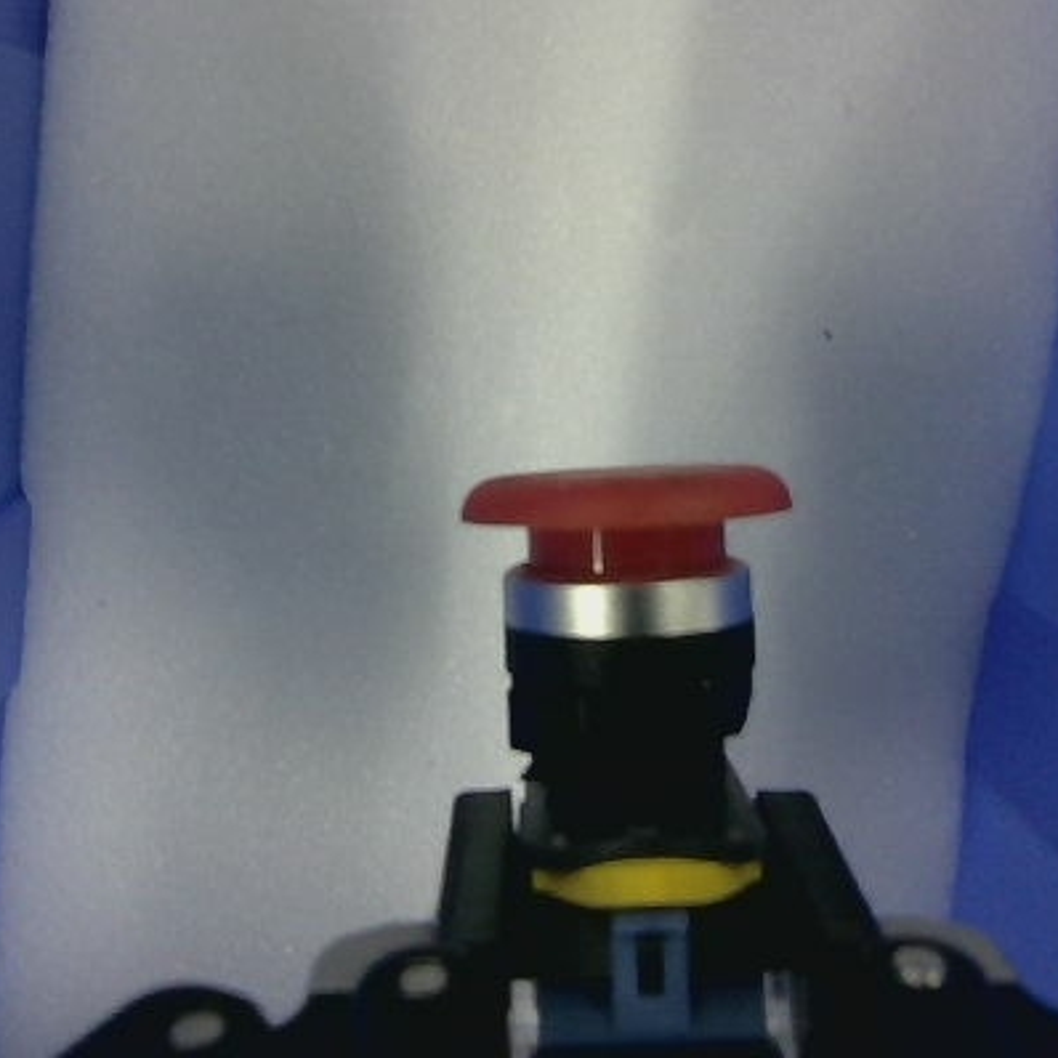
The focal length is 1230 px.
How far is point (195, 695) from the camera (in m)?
0.22
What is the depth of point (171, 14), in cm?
20.5
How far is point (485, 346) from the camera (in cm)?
21.7
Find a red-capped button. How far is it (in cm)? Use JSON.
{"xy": [604, 525], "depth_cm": 14.3}
